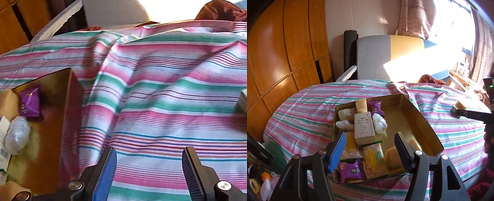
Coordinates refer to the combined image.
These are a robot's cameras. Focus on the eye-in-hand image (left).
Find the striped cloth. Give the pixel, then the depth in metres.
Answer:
(182, 108), 0.263 metres

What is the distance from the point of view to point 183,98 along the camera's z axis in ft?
0.900

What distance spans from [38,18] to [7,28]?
28.4 cm

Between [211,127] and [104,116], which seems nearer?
[211,127]

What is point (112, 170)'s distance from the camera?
10.8 cm

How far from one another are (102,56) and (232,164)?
31.2 cm

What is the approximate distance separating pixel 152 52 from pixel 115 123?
17.7 cm

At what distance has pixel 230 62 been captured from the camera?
298mm

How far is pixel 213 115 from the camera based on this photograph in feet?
0.798

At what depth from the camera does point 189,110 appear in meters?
0.259

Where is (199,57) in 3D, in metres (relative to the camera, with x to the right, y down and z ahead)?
(0.148, -0.085, 0.326)

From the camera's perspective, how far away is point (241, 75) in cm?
27.7

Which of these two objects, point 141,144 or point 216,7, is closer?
point 141,144

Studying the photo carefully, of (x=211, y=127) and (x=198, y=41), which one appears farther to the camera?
(x=198, y=41)

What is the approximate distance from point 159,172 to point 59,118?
0.662ft

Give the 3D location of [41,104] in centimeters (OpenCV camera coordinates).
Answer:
(-17.6, 0.7, 36.1)

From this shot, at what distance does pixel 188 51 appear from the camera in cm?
34.3

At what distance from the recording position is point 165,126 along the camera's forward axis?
0.250 m
